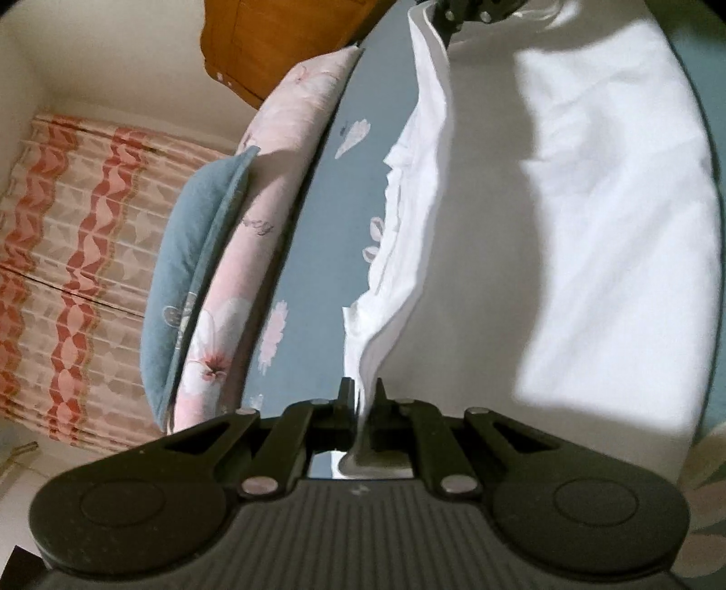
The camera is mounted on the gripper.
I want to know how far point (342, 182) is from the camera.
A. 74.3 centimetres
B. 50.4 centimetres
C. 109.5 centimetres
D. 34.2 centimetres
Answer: B.
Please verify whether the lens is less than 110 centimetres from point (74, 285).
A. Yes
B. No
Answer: B.
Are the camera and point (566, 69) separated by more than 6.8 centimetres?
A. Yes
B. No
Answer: A.
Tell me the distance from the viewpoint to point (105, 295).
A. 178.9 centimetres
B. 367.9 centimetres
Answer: A.
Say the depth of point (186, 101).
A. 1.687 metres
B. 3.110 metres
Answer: A.
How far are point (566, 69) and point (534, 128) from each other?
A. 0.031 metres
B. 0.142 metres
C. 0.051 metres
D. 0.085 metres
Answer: C.
